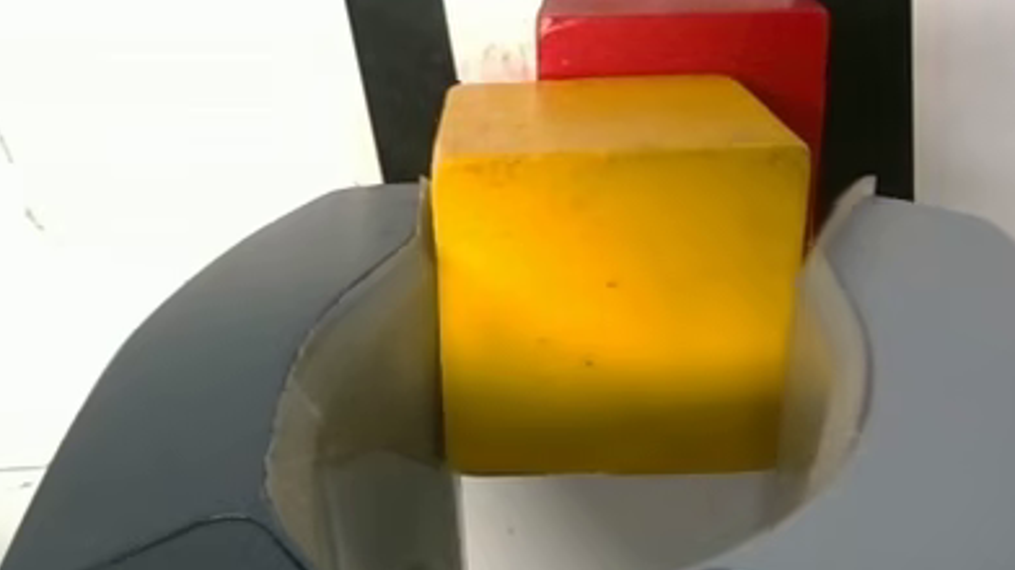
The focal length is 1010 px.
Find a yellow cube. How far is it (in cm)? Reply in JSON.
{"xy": [620, 221], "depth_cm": 10.3}
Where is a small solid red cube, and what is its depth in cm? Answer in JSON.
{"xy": [757, 34], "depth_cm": 13.7}
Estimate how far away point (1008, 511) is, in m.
0.066
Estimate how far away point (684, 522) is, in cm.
21.5
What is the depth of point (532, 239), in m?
0.104
